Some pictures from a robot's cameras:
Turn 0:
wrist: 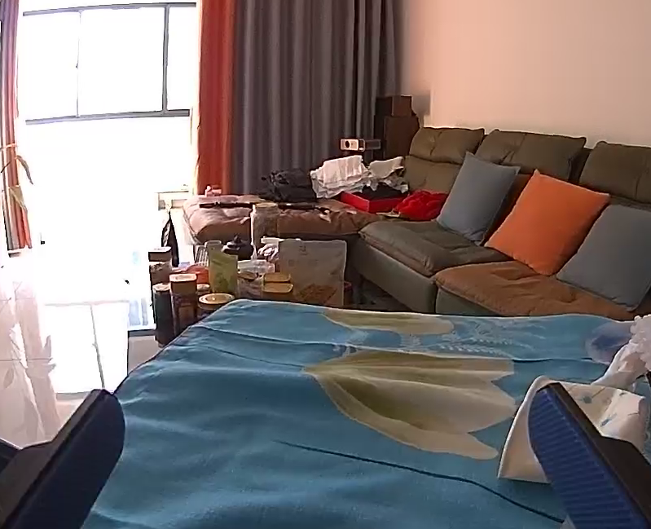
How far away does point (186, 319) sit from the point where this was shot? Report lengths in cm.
~113 cm
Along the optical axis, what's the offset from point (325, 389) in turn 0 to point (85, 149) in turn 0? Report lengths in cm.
~303 cm
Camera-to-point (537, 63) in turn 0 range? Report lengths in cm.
~229 cm
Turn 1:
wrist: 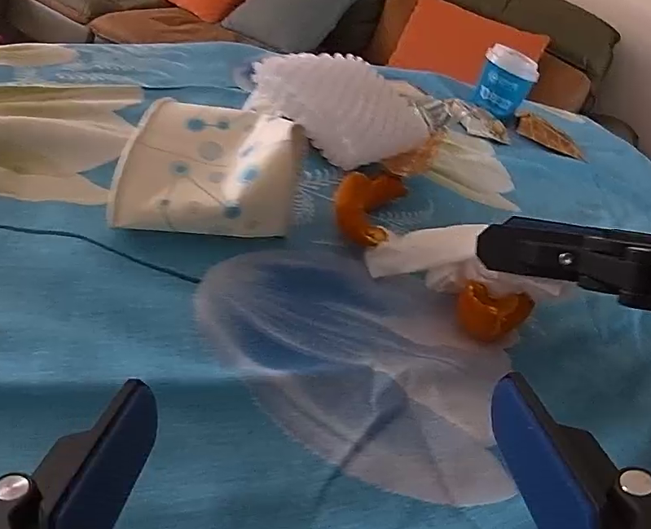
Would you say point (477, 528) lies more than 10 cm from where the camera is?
Yes
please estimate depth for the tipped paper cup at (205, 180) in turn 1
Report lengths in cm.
~19 cm
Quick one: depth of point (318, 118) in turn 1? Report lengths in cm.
~22 cm
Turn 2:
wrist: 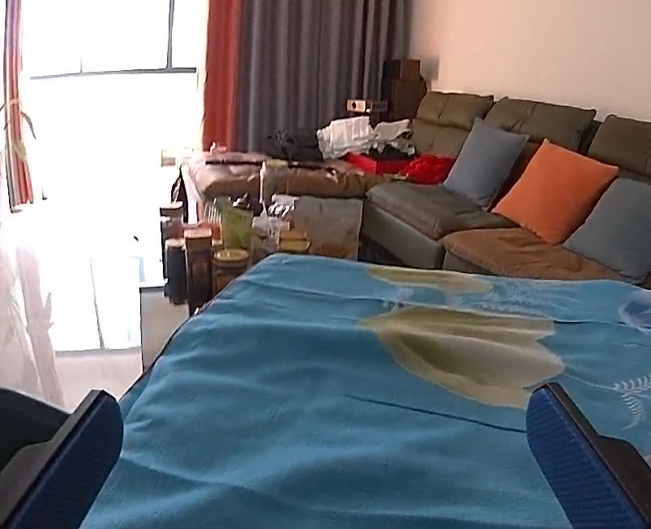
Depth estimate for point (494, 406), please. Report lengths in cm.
~28 cm
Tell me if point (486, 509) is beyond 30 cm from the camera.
No
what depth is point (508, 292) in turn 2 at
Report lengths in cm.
~45 cm
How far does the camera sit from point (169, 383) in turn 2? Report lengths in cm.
~29 cm
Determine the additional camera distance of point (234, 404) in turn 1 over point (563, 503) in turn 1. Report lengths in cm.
~7 cm
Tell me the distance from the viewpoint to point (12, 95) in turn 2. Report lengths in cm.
~280 cm
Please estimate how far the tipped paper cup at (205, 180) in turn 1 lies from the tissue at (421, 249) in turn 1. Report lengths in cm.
~10 cm
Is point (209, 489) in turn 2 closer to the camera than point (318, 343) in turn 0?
Yes
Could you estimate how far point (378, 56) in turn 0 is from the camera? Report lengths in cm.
~364 cm
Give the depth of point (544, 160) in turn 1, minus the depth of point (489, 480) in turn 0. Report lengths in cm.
19 cm
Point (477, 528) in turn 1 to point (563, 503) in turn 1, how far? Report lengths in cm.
~7 cm
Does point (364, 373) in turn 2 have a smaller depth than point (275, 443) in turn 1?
No
